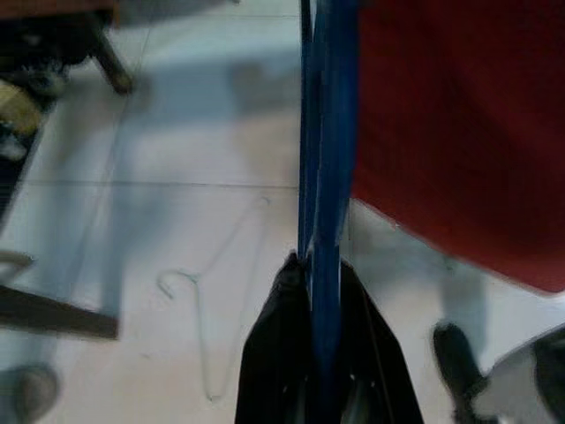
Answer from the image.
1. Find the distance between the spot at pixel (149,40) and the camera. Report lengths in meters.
0.969 m.
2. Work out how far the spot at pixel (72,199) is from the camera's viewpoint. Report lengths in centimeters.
80.3 cm.
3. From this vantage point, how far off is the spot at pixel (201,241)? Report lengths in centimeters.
74.0 cm.
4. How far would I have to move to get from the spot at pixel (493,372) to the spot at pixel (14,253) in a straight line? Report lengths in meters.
0.860 m.
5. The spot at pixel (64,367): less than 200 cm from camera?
Yes.
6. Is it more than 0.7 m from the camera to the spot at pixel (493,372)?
No.
